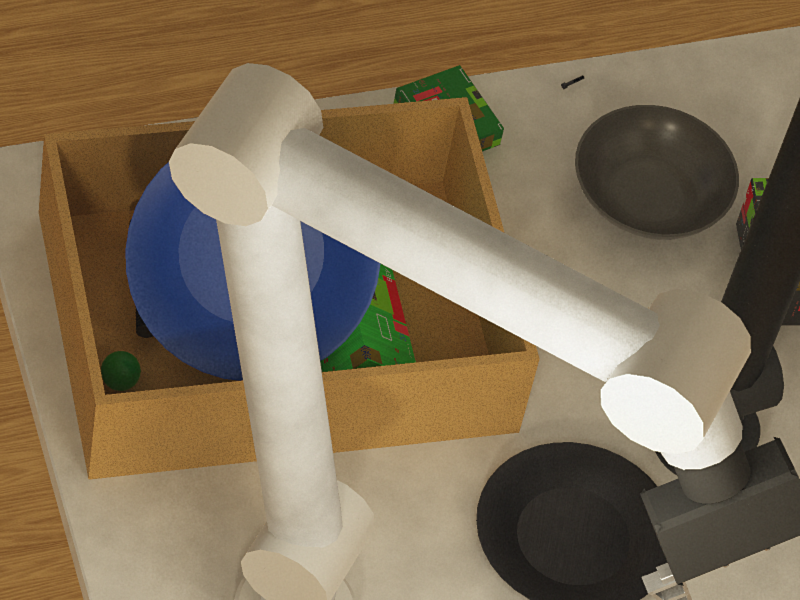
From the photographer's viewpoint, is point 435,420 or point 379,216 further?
point 435,420

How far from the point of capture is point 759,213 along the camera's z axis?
9.699 feet

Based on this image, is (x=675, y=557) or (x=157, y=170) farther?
(x=157, y=170)

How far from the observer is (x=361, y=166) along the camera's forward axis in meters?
2.592

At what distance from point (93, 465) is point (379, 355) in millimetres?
274

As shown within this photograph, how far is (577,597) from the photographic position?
3.133 metres

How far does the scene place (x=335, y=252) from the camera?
3168 mm

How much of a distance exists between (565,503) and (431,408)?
0.496 feet

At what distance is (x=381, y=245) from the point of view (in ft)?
8.480

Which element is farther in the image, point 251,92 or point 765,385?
point 765,385

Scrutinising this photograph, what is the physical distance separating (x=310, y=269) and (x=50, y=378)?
0.261 meters

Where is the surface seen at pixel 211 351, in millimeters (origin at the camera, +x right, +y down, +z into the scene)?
(-169, 46, 3160)

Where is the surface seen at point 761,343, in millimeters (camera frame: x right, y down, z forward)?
(316, 38, 3080)

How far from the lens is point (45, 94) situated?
4.411 metres

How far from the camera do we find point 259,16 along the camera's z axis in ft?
14.857

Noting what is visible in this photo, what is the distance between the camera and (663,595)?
2.711 meters

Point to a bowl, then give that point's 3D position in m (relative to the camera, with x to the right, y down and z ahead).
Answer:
[656,172], at (0.250, -0.124, 3.436)

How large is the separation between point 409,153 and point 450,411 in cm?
29.1
